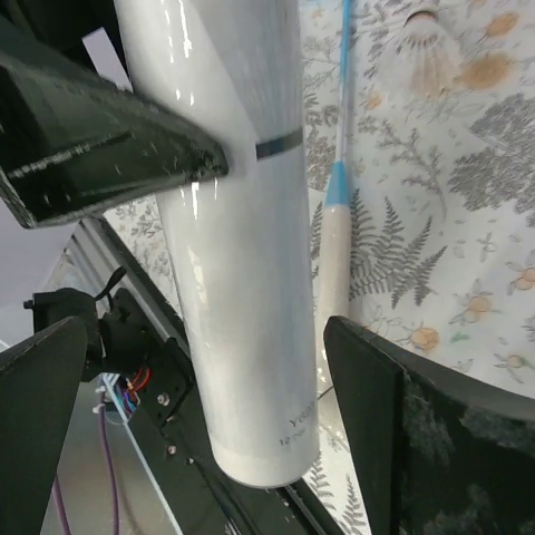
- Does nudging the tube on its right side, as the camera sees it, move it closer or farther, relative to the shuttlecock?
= farther
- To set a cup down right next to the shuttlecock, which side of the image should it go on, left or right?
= right
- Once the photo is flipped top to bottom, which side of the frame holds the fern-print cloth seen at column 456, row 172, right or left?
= right
